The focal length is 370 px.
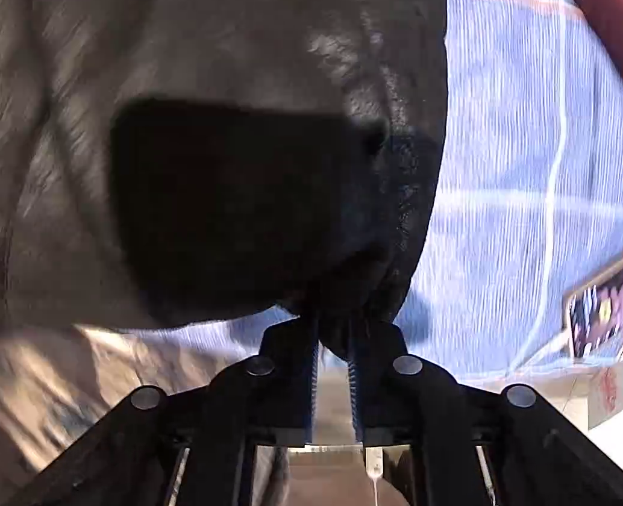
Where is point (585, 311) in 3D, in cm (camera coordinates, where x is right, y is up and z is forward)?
(22.9, -5.9, 24.9)

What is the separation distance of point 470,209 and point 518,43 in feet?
0.41

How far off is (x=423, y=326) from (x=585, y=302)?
0.487 ft

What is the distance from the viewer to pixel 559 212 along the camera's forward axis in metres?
0.23

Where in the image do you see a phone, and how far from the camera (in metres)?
(621, 296), 0.244 metres

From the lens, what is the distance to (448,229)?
9.20 inches

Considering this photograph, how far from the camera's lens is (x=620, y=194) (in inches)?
8.78

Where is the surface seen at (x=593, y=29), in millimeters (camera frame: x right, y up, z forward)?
(219, 162, 183)

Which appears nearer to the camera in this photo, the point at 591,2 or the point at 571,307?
the point at 591,2

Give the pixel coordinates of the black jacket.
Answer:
(187,49)

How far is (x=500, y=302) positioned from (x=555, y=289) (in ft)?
0.17

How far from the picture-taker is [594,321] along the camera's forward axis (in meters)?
0.25

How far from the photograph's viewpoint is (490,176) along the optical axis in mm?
224

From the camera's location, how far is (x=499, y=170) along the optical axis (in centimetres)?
22.3

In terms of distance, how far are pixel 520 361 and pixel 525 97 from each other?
0.679ft

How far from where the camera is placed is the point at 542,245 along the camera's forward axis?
236 mm

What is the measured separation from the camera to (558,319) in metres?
0.25
